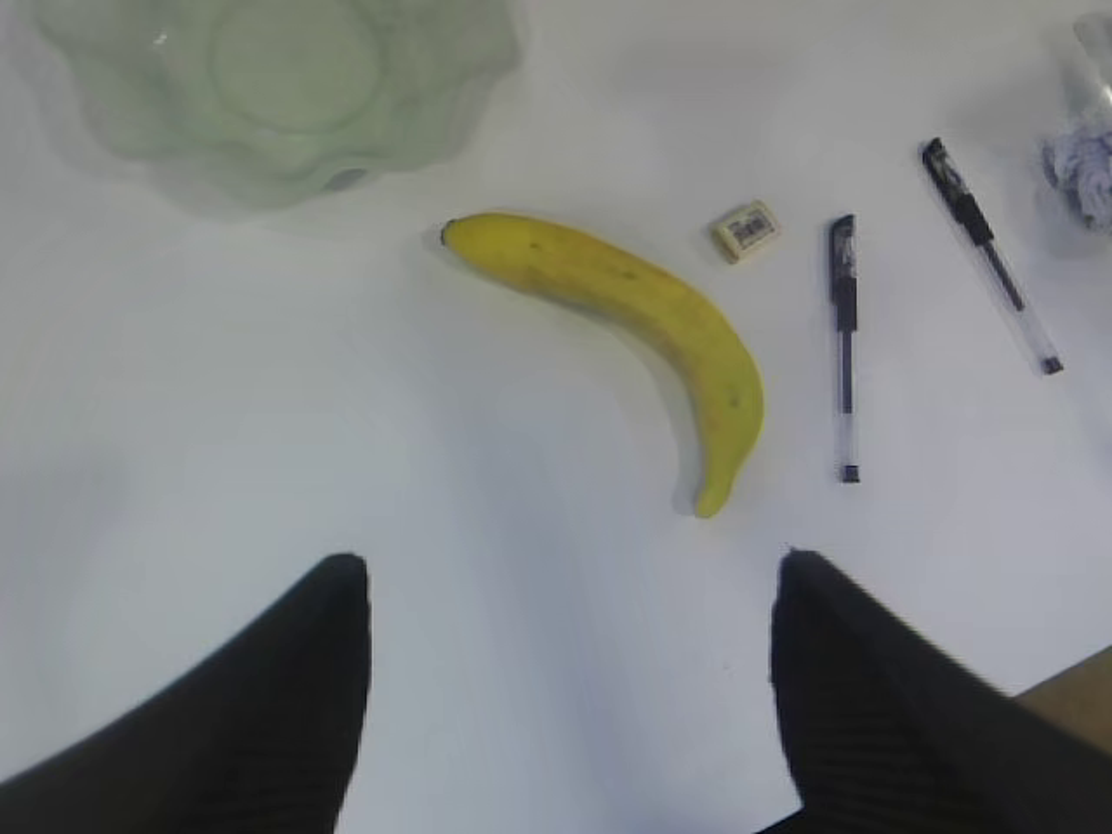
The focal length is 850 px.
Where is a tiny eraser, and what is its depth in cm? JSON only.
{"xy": [744, 230], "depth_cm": 46.0}
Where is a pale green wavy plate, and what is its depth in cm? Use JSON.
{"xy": [278, 79], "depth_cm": 45.7}
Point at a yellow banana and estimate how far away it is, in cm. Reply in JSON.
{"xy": [633, 322], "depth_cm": 42.5}
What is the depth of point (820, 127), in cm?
49.4
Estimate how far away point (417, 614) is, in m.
0.40
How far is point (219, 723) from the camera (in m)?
0.08
